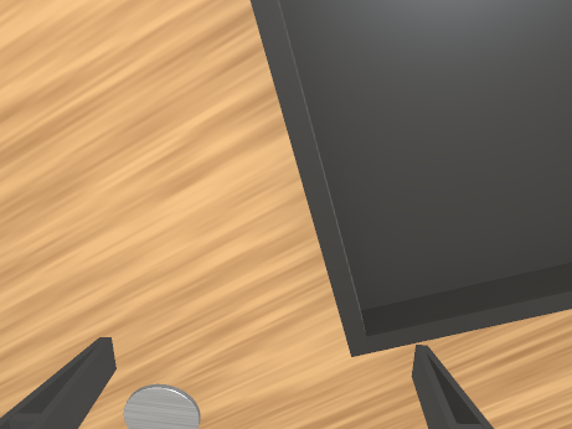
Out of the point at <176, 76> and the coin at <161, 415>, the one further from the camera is the coin at <161, 415>.
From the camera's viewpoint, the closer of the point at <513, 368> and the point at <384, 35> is the point at <384, 35>.
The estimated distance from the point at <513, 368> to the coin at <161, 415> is 11.6 centimeters.
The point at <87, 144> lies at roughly 11.2 centimeters from the camera.
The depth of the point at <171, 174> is 11.3 centimeters.
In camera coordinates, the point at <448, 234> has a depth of 11.0 centimeters.
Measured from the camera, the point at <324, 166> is 10.6 centimeters away.
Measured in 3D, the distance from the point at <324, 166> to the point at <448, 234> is 4.0 centimeters.
